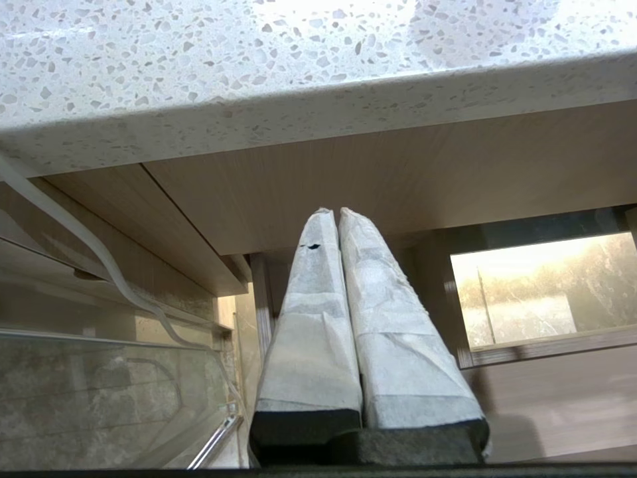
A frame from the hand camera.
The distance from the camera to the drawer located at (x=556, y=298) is 100.1 centimeters.
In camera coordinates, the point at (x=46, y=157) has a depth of 19.9 centimeters.
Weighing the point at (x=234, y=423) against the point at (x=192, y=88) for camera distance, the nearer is the point at (x=192, y=88).
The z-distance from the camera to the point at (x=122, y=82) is 18.8 centimeters.
